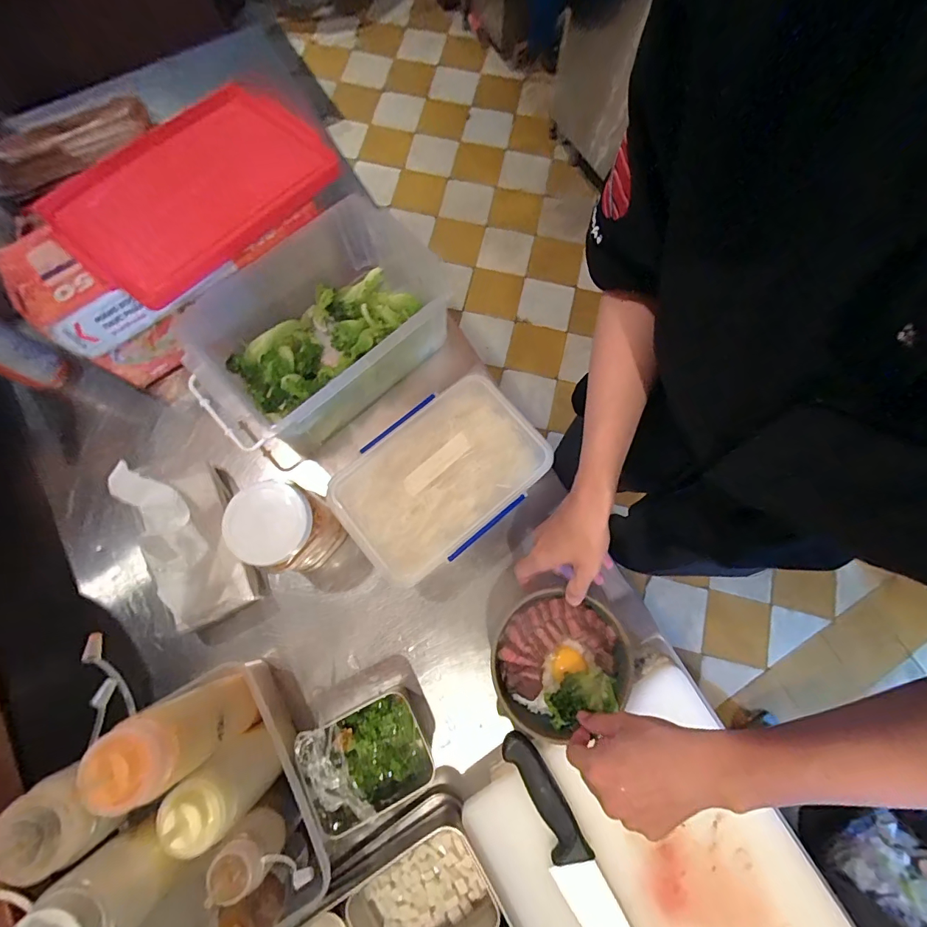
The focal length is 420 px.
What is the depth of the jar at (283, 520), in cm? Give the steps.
Endpoints: (222, 532), (346, 533)
True span ≈ 14.6 cm
Span in the image = √((346 - 222)² + (533 - 532)²) = 124 px
Depth = focal length × true span / span in the image = 420 × 14.6 / 124 = 49.5 cm
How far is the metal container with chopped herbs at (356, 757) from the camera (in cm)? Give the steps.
Endpoints: (307, 791), (425, 737)
True span ≈ 15.0 cm
Span in the image = √((425 - 307)² + (791 - 737)²) = 130 px
Depth = focal length × true span / span in the image = 420 × 15.0 / 130 = 48.5 cm
